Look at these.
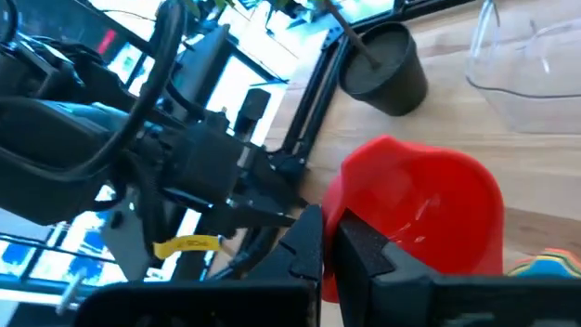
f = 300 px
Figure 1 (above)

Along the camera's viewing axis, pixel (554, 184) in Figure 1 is 296 mm out.
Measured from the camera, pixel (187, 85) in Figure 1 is 921 mm away.
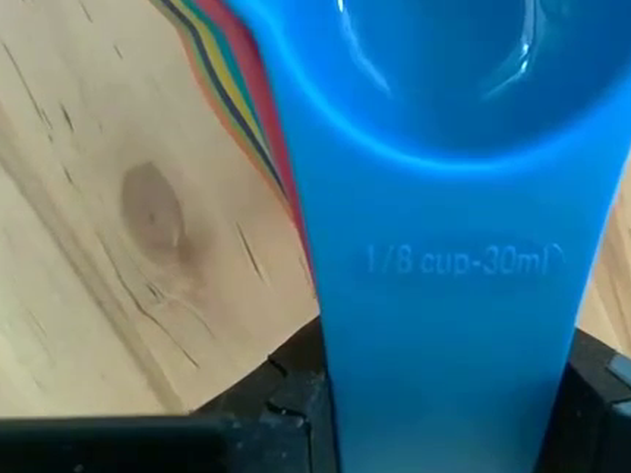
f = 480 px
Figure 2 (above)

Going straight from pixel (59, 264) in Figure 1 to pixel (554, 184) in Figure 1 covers 3603 mm.
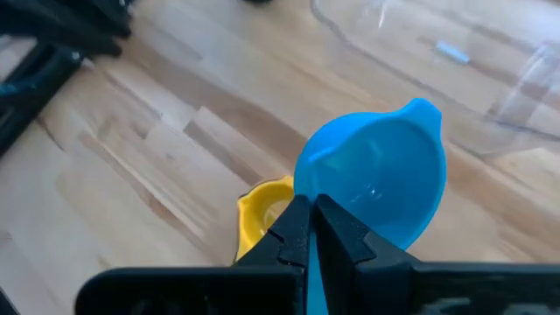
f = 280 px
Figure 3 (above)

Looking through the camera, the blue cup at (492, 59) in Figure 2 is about 62 mm away.
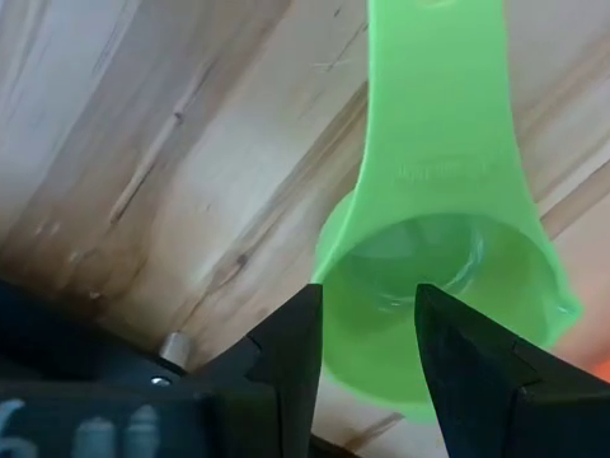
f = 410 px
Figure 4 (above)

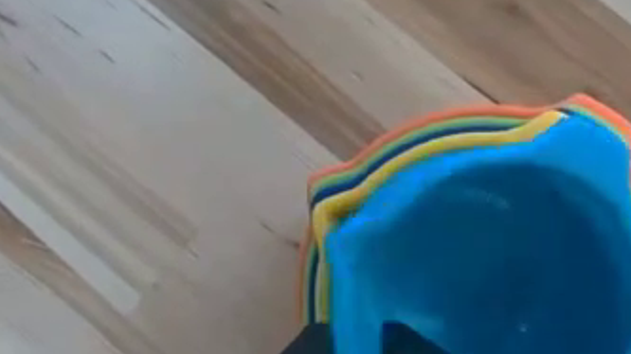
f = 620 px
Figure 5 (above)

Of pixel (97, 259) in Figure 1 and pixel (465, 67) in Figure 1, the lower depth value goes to pixel (465, 67) in Figure 1.
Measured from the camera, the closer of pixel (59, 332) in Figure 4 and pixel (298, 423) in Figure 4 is pixel (298, 423) in Figure 4.
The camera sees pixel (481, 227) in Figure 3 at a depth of 292 mm.
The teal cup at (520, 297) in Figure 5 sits 141 mm from the camera.
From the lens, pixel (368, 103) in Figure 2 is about 63 mm away.
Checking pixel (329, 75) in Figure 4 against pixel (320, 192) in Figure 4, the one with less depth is pixel (329, 75) in Figure 4.
